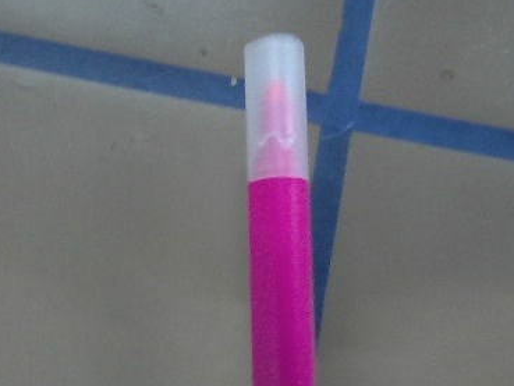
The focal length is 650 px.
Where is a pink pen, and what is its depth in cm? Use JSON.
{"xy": [283, 349], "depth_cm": 14.7}
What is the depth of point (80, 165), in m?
0.20
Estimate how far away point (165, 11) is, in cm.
20.6
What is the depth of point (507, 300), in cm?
20.3
